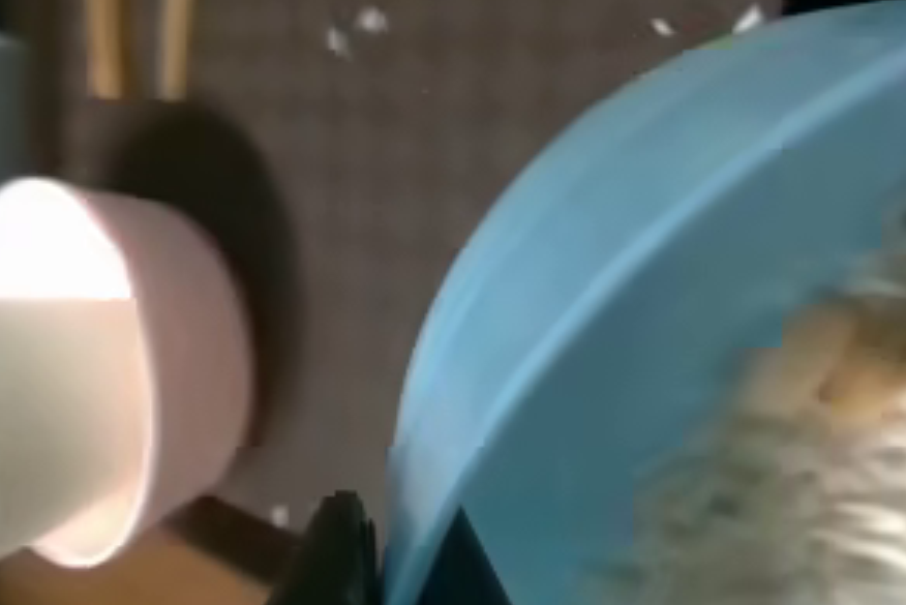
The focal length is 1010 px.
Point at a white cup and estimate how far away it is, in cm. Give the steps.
Pixel: (7, 380)
Edges: (5, 303), (11, 551)
Apparent size = sqrt((11 - 5)**2 + (551 - 303)**2) = 248 px
True size ~ 6.6 cm
Depth = focal length * true size / apparent size = 1010 * 6.6 / 248 = 26.9 cm
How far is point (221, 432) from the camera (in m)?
0.298
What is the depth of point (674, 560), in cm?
12.9
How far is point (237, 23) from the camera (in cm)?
30.9
